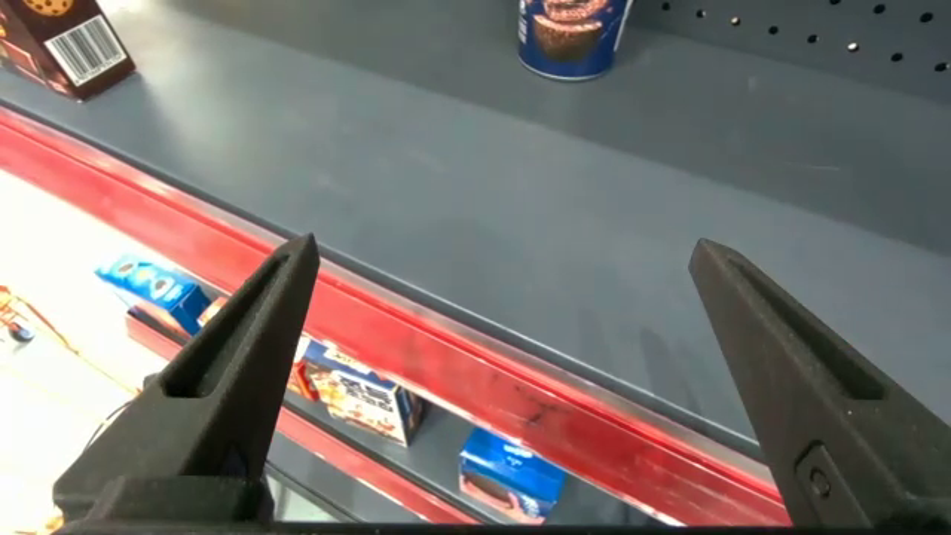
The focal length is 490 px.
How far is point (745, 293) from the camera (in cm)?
10.1
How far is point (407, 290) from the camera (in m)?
0.239
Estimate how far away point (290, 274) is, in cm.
10.5
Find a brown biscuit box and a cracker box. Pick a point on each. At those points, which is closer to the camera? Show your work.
Brown biscuit box: at (61, 46), depth ≈ 28.2 cm
Cracker box: at (510, 477), depth ≈ 44.6 cm
Compare the depths: 28.2 < 44.6
Answer: brown biscuit box
